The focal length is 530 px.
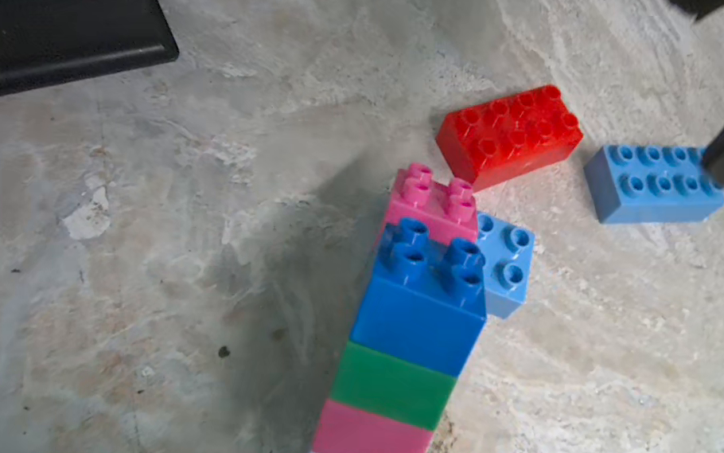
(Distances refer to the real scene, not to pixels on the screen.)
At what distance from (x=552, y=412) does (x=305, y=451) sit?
0.314 feet

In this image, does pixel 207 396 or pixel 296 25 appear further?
pixel 296 25

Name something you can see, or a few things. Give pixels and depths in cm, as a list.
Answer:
- lego column [399, 372]: 14.5 cm

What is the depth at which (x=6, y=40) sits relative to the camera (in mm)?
221

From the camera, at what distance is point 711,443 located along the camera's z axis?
208mm

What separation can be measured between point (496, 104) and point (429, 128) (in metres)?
0.034

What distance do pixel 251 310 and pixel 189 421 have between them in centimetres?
4.0

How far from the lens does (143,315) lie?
20.5 centimetres

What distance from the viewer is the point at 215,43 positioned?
260 mm

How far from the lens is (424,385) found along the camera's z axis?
0.145 m

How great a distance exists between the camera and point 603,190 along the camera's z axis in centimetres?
24.4

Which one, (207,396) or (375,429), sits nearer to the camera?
(375,429)

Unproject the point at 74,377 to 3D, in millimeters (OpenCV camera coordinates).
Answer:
(-92, 46, 194)

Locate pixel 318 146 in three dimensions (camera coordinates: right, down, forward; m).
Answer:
(-0.017, -0.033, 0.244)

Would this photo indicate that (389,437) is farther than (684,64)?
No

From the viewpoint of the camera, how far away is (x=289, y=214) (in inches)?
8.98

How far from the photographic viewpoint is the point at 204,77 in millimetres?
251

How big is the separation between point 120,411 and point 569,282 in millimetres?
178
